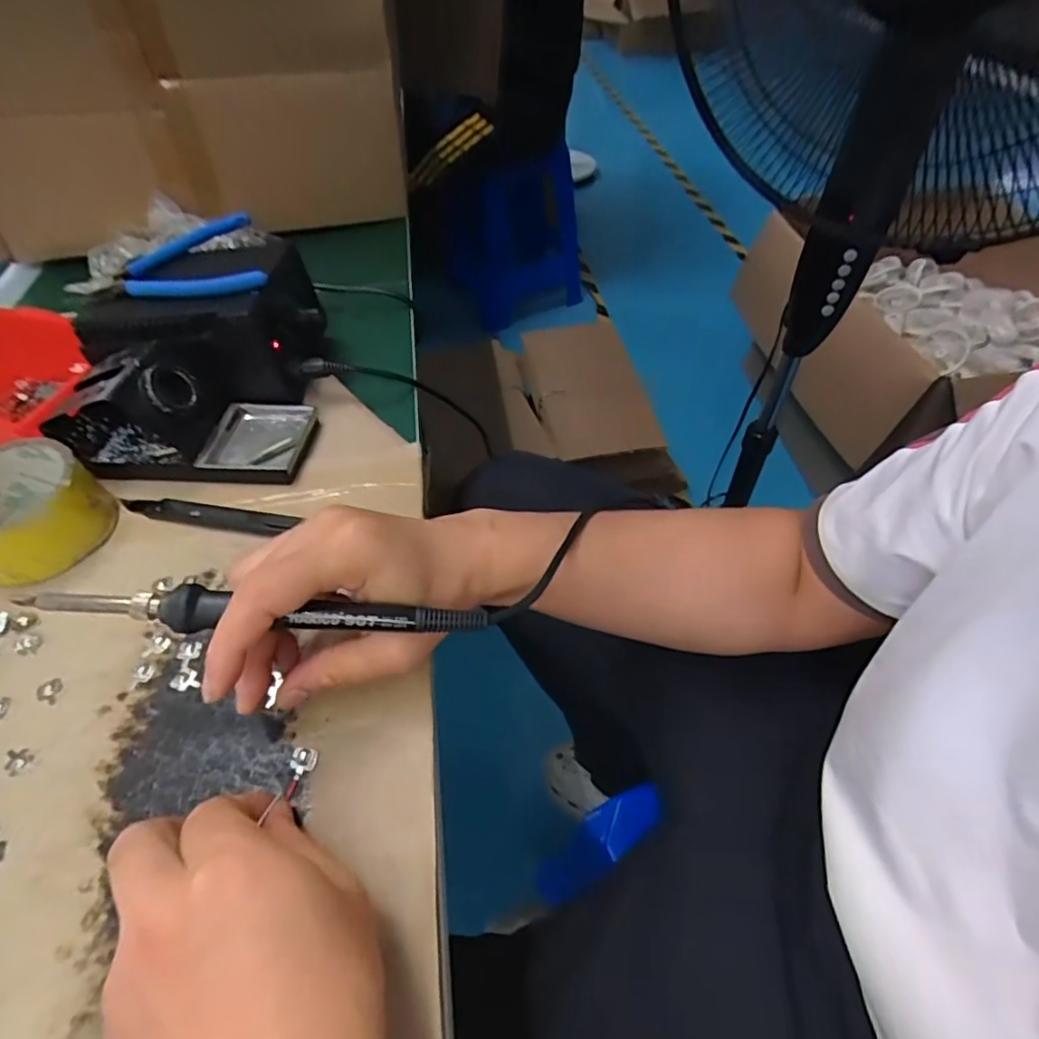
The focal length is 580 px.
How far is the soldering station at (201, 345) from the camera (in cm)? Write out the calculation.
Opposite edges: (41, 425), (315, 425)
Actual span ~ 20.7 cm
Span in pixels = 315 - 41 = 274 px
Depth = focal length * actual span / span in pixels = 580 * 20.7 / 274 = 43.8 cm
